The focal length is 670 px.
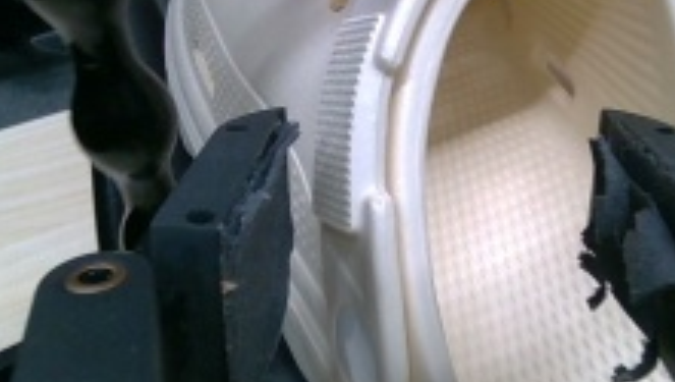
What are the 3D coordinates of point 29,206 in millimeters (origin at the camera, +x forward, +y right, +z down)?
(407, -181, 8)

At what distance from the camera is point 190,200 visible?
0.263 ft

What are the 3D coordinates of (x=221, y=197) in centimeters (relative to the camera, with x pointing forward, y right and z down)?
(8.0, -1.4, 0.1)

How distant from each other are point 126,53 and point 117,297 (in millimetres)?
46

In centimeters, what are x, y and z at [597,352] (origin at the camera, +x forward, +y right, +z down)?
(15.1, 5.9, 3.7)

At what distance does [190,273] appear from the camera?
7.5cm

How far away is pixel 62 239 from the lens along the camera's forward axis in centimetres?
38.5

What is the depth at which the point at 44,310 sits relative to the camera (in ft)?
0.218

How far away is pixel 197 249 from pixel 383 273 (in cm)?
4.3

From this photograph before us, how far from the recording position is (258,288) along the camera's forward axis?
0.086 meters

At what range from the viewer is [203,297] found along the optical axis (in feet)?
0.250

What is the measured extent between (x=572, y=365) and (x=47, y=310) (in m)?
0.119

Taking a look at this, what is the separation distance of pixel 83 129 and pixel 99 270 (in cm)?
4.0

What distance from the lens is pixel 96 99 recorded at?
102 millimetres

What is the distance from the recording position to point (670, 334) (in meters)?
0.080

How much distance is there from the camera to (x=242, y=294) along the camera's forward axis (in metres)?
0.081
